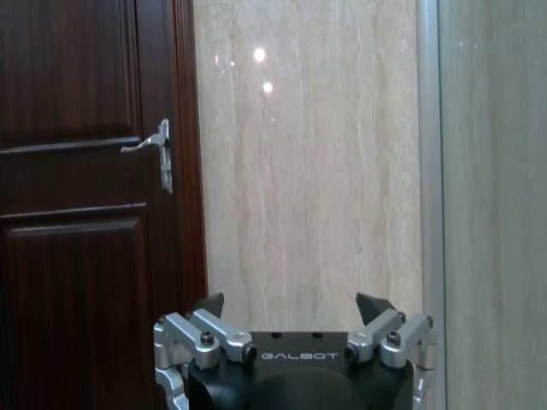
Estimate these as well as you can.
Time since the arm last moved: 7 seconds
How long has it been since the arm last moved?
7 seconds
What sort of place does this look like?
Indoors, facing a wall beside a door
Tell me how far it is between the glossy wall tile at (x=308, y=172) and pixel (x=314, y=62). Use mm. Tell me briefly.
Roughly 189 mm.
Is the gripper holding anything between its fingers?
No, there is nothing between its fingers.
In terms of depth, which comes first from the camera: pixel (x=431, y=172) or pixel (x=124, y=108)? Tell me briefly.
Pretty sure it's pixel (x=431, y=172).
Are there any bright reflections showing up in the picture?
Yes, a few bright spots of light reflect off the shiny wall near the top.
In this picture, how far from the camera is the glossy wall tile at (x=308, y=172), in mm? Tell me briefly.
The camera is 644 mm from the glossy wall tile at (x=308, y=172).
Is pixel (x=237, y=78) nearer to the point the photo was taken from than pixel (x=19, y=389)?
Yes.
